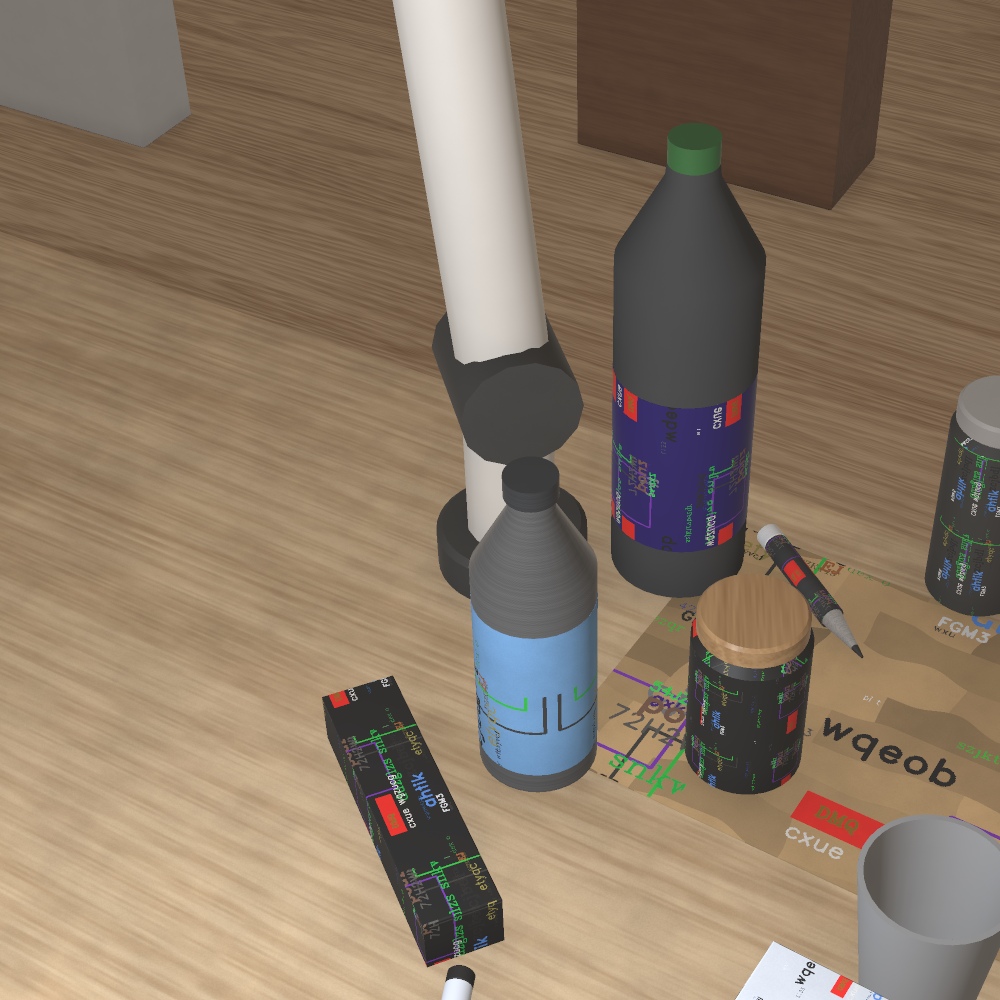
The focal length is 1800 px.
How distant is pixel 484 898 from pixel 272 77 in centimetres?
292.0

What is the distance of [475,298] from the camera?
102.6 centimetres

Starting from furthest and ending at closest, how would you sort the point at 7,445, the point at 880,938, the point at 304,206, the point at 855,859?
the point at 304,206
the point at 7,445
the point at 855,859
the point at 880,938

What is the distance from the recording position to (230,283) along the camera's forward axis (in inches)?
121.02

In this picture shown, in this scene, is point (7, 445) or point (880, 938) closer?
point (880, 938)

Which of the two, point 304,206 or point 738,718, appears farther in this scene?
point 304,206

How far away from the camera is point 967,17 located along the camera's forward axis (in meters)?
3.728

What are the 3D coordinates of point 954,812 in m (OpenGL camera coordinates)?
(0.258, -0.178, -1.025)

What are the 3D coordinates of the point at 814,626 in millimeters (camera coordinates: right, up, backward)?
(199, -80, -1141)

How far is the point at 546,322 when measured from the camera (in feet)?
3.622

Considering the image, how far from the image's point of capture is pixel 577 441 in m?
1.290

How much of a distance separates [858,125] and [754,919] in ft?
7.906

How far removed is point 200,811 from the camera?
1.045 metres

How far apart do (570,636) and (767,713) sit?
118 millimetres

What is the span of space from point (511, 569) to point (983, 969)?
1.002 ft

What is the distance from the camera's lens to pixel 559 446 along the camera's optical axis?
1090 millimetres

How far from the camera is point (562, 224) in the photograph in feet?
10.434
